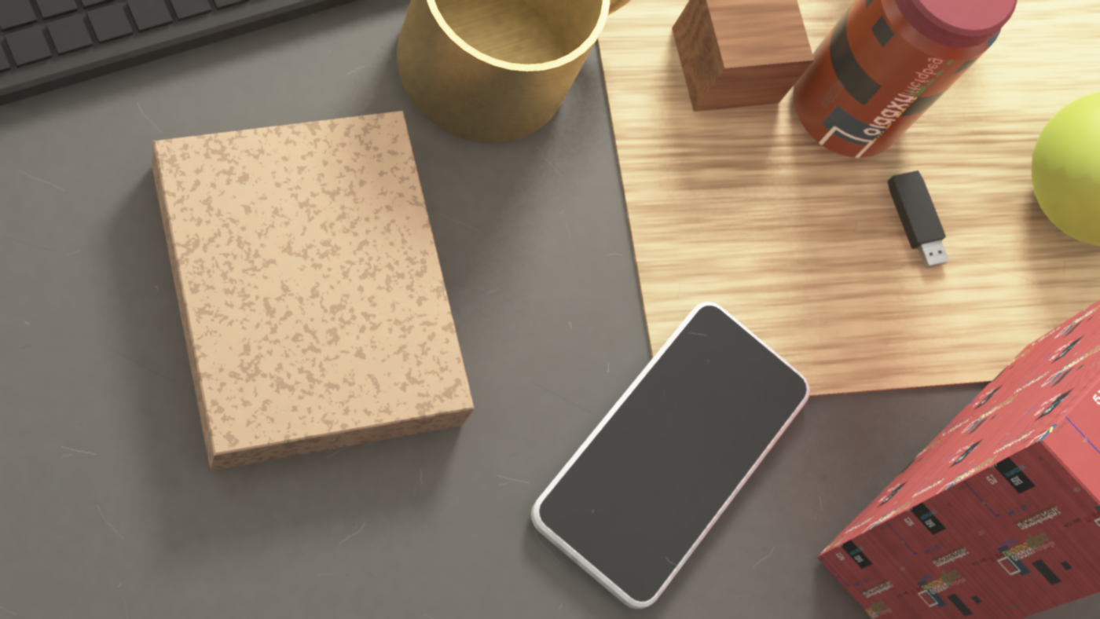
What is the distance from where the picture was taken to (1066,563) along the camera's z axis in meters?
0.637

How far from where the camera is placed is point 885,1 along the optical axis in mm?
766

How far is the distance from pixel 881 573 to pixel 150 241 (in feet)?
1.179

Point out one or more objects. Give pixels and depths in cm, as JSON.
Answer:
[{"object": "block", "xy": [741, 51], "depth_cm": 81.8}, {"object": "phone", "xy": [670, 456], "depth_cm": 78.2}]

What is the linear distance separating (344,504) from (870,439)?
25.7 cm

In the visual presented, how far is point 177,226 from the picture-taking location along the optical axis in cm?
74.4

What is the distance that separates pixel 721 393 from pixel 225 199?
0.806ft

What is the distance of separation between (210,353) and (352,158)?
11.4 centimetres

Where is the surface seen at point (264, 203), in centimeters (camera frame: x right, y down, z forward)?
(-12.7, -4.7, 75.7)

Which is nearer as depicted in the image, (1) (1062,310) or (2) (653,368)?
(2) (653,368)

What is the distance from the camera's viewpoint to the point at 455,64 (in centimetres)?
76.4

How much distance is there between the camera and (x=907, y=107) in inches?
31.88

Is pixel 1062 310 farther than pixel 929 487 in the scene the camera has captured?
Yes

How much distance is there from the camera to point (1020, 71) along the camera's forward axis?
0.913m

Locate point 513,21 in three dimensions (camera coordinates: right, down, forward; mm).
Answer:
(-18, -143, 844)

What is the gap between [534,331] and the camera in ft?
2.618

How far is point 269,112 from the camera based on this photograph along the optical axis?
803mm

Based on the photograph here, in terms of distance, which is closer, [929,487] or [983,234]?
[929,487]
